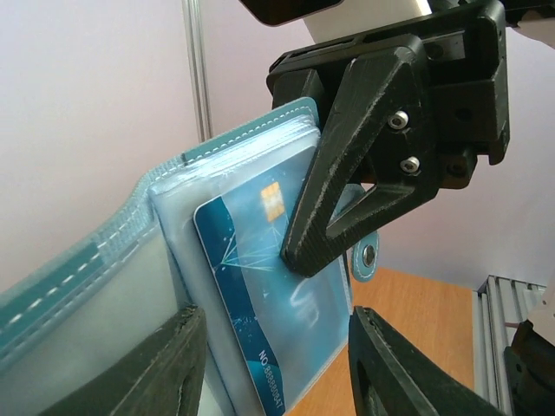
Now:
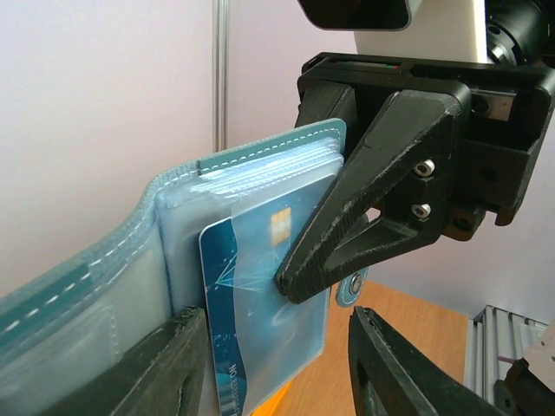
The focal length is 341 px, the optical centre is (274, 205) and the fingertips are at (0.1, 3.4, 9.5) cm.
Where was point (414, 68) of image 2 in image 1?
[367, 37]
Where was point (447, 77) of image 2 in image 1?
[397, 34]
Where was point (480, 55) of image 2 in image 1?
[423, 8]
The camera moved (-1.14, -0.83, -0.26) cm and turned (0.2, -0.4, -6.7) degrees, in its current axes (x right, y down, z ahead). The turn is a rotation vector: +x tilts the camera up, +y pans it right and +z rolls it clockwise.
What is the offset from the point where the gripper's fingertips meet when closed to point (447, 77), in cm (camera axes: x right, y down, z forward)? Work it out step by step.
Same point in image 1: (397, 34)
Lens distortion: small
Without the rotation = (397, 34) rotated by (-0.2, 0.4, 6.7) degrees = (419, 51)
Shift in x = 419 - 447 = -28 px
Pixels from centre = 419 - 274 = 145 px
Depth = (focal length × move right - pixels from centre × move ahead) / shift = (341 × (-1.14) - 145 × (-0.26)) / (-28) = (-388.74 - (-37.7)) / (-28) = -351.04 / (-28) = 12.5 cm
Right of the camera = (x - centre x) × depth / focal length = (447 - 274) × 12.5 / 341 = 6.3 cm
Down from the camera = (y - centre y) × depth / focal length = (77 - 205) × 12.5 / 341 = -4.7 cm
Offset = (right, down, depth) - fingertips = (6.3, -4.7, 12.5) - (0.1, 3.4, 9.5) = (6.2, -8.1, 3.0) cm
Between the fingers? no
